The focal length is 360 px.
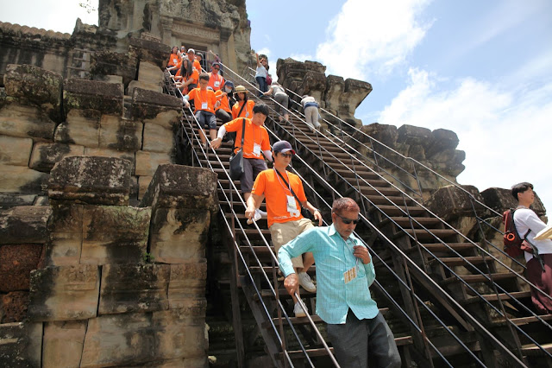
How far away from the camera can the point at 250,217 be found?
3650 mm

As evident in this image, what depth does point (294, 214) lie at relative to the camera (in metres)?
3.98

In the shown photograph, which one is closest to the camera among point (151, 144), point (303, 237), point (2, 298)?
point (303, 237)

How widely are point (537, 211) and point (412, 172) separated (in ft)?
9.30

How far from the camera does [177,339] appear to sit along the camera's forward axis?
3533 millimetres

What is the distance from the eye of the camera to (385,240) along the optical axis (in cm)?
471

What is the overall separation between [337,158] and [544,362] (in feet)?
14.4

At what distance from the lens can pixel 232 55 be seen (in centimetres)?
1598

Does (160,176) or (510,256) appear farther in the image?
(510,256)

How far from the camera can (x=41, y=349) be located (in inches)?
124

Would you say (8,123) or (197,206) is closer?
(197,206)

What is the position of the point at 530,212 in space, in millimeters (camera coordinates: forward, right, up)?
(4348, 3041, -336)

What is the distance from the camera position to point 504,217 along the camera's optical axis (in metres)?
4.65

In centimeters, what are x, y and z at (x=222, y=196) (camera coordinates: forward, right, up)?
(520, -77, -18)

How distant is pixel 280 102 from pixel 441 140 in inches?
169

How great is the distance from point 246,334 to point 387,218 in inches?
96.7

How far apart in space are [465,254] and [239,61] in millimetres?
13742

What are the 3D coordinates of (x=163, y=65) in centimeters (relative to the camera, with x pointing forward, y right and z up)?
(703, -218, 230)

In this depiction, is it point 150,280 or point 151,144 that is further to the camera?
point 151,144

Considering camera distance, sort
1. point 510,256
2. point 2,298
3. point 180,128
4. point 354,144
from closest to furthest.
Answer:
1. point 2,298
2. point 510,256
3. point 180,128
4. point 354,144

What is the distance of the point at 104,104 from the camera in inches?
209

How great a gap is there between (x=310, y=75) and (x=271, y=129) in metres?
2.79

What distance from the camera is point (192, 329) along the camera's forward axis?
3.62m
